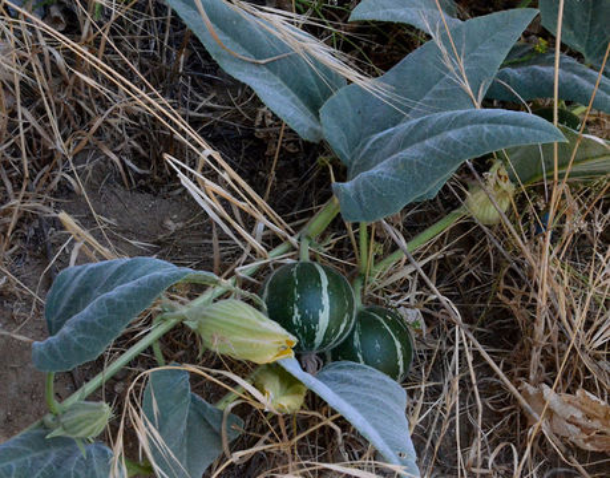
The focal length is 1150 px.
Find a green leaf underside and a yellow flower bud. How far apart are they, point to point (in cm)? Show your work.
Green leaf underside: at (429, 156), depth ≈ 88.8 cm
Yellow flower bud: at (241, 331), depth ≈ 88.9 cm
Gap across the image ≈ 19.8 cm
Depth gap = 88.9 - 88.8 = 0.1 cm
Total distance = sqrt(gap across the image^2 + depth gap^2) = sqrt(19.8^2 + 0.1^2) = 19.8 cm
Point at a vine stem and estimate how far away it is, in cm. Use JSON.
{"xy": [178, 316], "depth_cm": 92.5}
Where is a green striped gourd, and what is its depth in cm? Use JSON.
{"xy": [311, 304], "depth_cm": 95.2}
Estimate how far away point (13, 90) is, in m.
1.059
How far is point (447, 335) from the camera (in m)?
1.101
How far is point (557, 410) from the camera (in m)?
1.046
